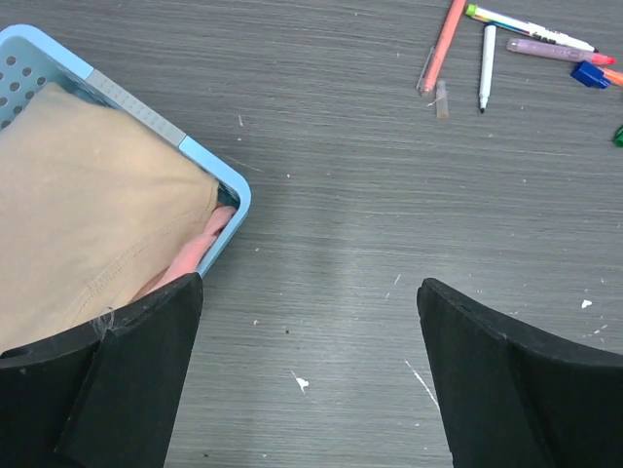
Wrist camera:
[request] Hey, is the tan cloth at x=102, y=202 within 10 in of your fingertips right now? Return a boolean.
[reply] True
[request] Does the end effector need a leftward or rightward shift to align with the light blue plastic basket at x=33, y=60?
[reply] The answer is left.
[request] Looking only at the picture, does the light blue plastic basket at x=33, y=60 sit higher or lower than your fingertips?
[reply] In the picture, the light blue plastic basket at x=33, y=60 appears higher than the fingertips.
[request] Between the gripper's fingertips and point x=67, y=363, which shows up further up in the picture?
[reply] The gripper's fingertips are further up in the picture.
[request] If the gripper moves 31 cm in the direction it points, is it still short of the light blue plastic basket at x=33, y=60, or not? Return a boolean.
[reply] False
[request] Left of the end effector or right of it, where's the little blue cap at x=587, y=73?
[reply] Pretty sure it's right.
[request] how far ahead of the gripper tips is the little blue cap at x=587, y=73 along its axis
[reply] Still 265 mm.
